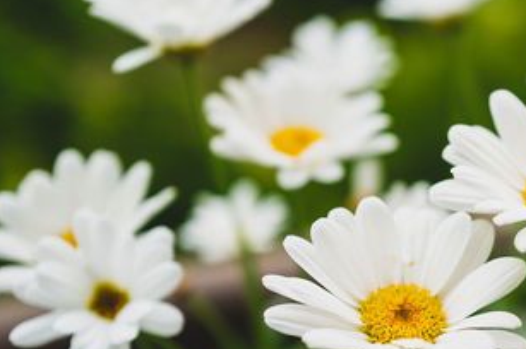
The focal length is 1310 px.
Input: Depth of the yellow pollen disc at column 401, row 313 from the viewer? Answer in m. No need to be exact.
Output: 0.21 m
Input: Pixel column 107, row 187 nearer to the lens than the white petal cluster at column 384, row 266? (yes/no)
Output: no
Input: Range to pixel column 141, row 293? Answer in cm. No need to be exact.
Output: 21 cm
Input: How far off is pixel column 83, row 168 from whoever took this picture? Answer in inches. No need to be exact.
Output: 10 in
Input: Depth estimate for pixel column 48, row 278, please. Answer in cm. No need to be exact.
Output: 21 cm
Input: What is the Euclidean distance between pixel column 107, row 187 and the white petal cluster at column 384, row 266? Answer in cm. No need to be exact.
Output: 6 cm
